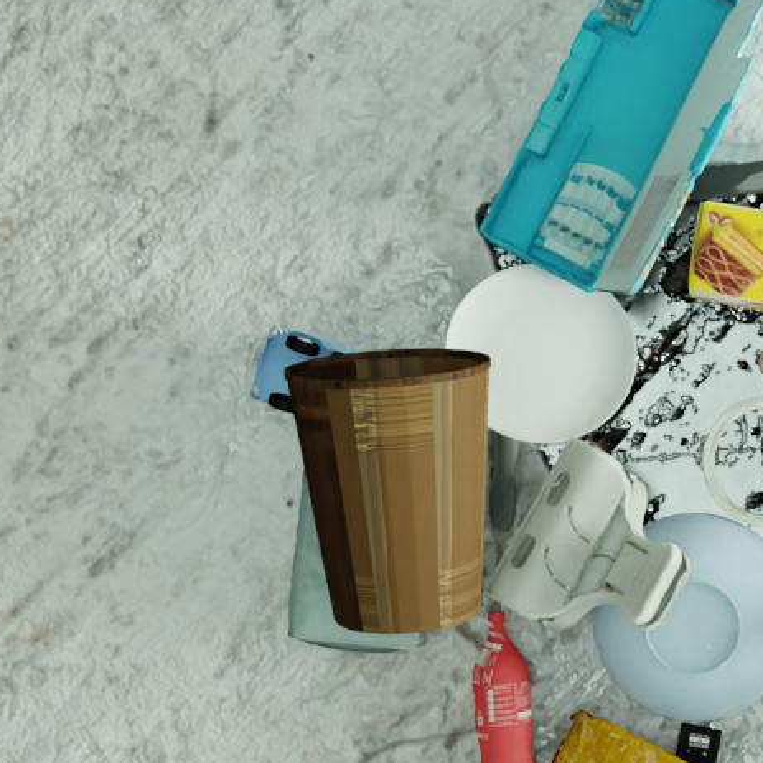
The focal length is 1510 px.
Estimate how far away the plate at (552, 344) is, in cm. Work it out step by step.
Opposite edges: (445, 347), (637, 347)
Physical span: about 13.5 cm
Apparent span = 637 - 445 = 192 px
Depth = focal length * physical span / apparent span = 1510 * 13.5 / 192 = 106.2 cm
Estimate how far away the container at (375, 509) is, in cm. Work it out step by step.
Opposite edges: (389, 349), (389, 634)
Physical span: about 18.7 cm
Apparent span = 634 - 349 = 285 px
Depth = focal length * physical span / apparent span = 1510 * 18.7 / 285 = 99.1 cm
